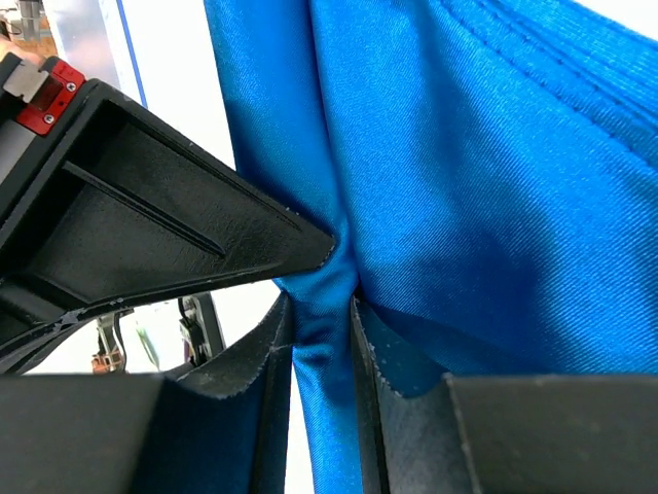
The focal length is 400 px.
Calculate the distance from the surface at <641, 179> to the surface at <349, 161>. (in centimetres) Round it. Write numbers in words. Eight centimetres.
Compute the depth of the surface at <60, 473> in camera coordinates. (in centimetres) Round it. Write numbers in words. Three centimetres.
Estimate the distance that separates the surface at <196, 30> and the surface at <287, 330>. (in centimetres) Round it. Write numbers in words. Sixteen centimetres.
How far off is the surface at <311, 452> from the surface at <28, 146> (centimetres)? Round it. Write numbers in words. Fourteen centimetres.
